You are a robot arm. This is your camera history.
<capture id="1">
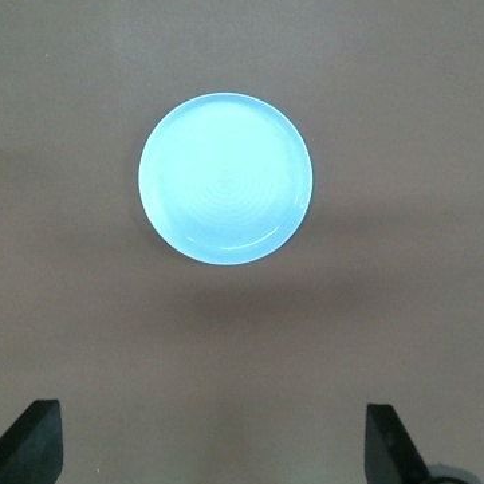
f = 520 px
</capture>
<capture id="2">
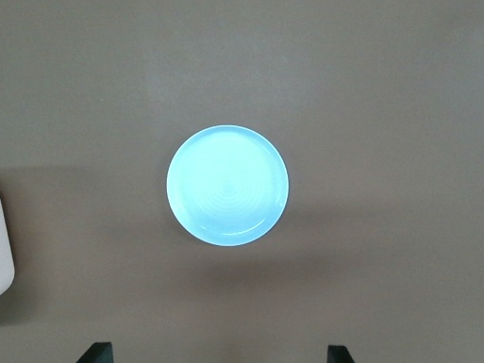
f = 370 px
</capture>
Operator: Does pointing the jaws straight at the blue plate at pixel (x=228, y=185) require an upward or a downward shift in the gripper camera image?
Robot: up
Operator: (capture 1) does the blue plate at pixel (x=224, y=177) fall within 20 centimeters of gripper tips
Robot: no
